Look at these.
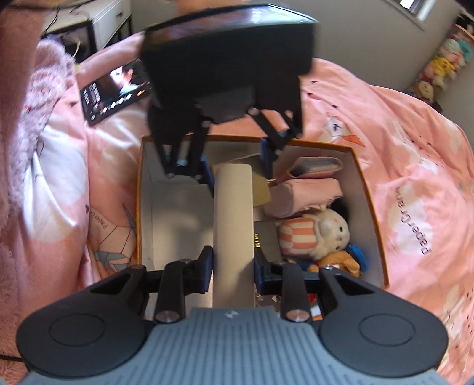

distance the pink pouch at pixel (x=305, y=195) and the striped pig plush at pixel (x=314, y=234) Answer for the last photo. 5.8 centimetres
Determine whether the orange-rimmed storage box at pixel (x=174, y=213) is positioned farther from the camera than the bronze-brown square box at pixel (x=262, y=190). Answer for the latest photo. Yes
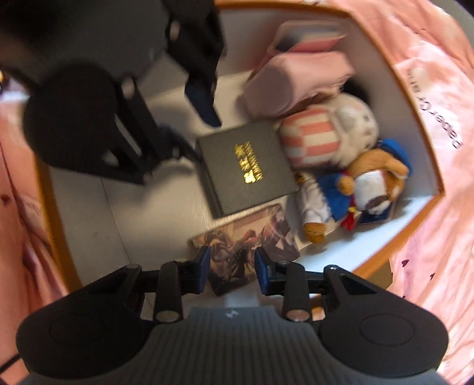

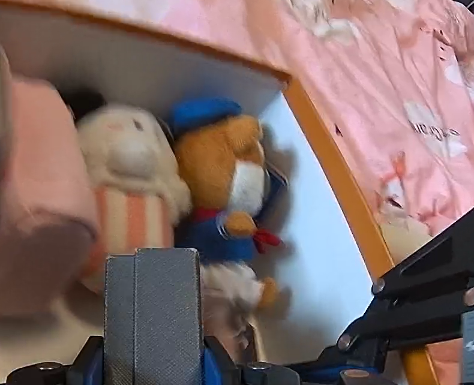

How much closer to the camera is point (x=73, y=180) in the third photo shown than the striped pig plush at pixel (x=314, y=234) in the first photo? 11.7 centimetres
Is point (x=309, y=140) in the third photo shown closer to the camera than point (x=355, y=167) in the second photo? No
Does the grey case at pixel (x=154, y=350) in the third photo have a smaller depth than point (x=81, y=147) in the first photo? Yes
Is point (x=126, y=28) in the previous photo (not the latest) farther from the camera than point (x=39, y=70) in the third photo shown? No
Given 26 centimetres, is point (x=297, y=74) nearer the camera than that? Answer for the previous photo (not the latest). Yes
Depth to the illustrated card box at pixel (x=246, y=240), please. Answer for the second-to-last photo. 18.6 centimetres
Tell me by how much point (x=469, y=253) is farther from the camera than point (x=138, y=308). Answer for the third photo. 2.3 centimetres
